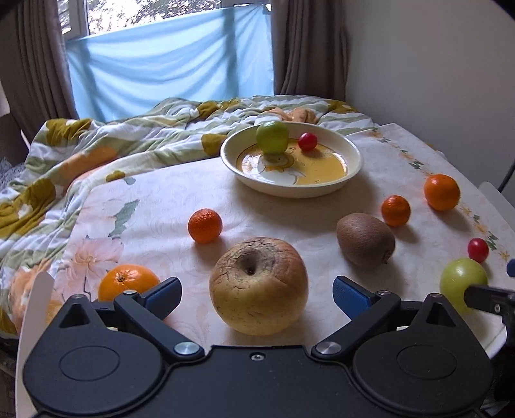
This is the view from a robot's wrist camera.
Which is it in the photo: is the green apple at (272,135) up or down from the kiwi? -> up
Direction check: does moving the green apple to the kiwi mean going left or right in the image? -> right
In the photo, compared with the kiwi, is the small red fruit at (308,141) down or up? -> up
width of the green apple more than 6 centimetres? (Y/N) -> N
